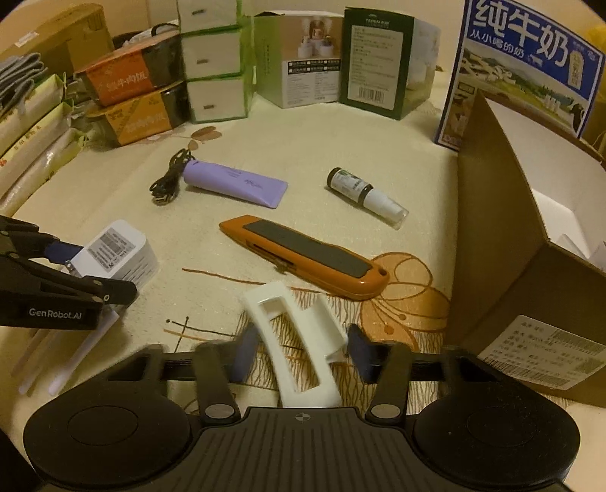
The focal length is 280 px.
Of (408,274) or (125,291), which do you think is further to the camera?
(408,274)

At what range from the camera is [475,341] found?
0.14 meters

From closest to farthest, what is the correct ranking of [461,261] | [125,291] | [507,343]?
[507,343] < [125,291] < [461,261]

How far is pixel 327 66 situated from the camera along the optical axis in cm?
42.1

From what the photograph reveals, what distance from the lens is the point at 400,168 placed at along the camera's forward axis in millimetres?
326

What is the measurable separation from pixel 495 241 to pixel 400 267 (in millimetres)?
89

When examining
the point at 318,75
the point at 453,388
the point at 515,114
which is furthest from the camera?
the point at 318,75

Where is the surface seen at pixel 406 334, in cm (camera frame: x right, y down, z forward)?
(7.3, 5.1, 18.4)

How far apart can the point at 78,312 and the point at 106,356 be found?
7.3 centimetres

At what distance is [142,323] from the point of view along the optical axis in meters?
0.18

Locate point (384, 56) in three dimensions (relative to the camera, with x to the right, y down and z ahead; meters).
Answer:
(0.137, -0.345, 0.369)

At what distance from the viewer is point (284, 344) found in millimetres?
156

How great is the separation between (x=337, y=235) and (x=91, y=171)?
0.40m

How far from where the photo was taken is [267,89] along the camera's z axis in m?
0.47

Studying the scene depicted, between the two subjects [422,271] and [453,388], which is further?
[422,271]

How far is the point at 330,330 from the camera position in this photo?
0.14 m

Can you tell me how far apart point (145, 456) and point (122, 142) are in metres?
0.52

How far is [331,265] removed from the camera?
0.661ft

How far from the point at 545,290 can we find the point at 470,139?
26.7 centimetres

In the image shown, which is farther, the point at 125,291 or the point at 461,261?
the point at 461,261

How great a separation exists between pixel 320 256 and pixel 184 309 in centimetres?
10.8

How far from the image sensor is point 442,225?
0.26 m

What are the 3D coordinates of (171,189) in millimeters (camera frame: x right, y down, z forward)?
(-143, -79, 278)
